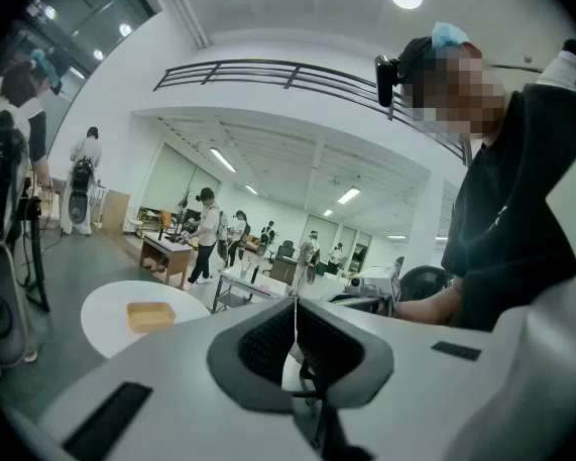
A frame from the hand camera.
Input: Check whether the distance from the camera to point [169, 182] is below 2 meters. Reply YES or NO.
Output: NO
Input: How far into the scene is point [404, 161], counting from the camera?
Output: 1.51 meters
Input: Of point [282, 284] and point [349, 183], which is a longer way from the camera?
Output: point [349, 183]
Input: Where along the depth axis is point [425, 210], counting from the camera?
Output: 1.44 meters
Input: Estimate how far from the lens point [353, 178] is.
Output: 2.97 meters
Input: Please estimate how far point [169, 182] lies from point [371, 165].
Output: 5.34 meters
Input: Roughly how far is point [282, 284] from point [425, 210] in the actual scene?
Output: 2.00 meters
